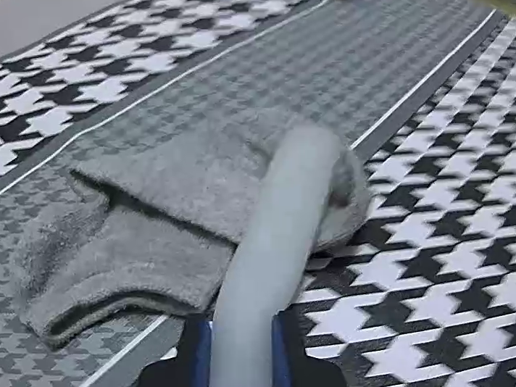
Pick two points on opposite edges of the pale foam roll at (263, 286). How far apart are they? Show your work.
True size ≈ 2.2 cm
Edge pixels: (225, 275), (295, 295)
Apparent size = sqrt((295 - 225)^2 + (295 - 275)^2) = 73 px
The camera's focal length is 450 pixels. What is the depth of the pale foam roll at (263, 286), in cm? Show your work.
Depth = focal length * true size / apparent size = 450 * 2.2 / 73 = 13.6 cm
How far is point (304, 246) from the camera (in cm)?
14.0
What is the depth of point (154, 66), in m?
0.25
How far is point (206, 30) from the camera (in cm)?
27.7
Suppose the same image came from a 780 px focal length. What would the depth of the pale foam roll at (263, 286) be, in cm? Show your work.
Depth = focal length * true size / apparent size = 780 * 2.2 / 73 = 23.5 cm
